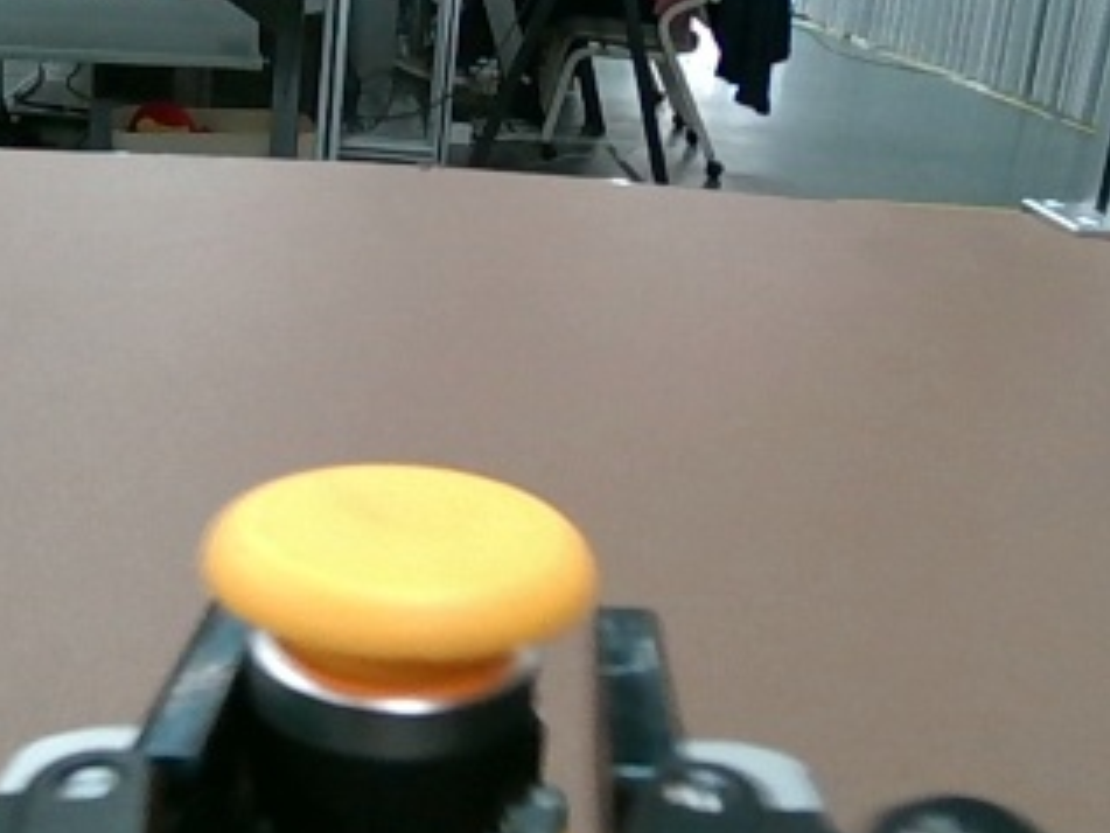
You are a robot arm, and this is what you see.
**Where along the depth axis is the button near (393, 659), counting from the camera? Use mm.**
123

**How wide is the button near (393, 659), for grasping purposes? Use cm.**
3.8

